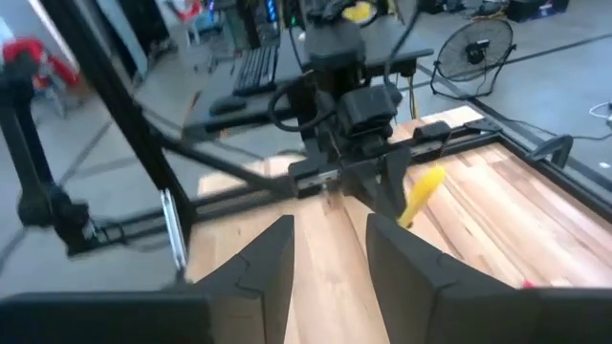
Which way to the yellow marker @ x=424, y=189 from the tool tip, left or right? right
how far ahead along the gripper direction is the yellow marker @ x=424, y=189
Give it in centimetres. 11.0
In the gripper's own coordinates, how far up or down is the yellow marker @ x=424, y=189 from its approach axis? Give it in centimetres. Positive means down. 3.3
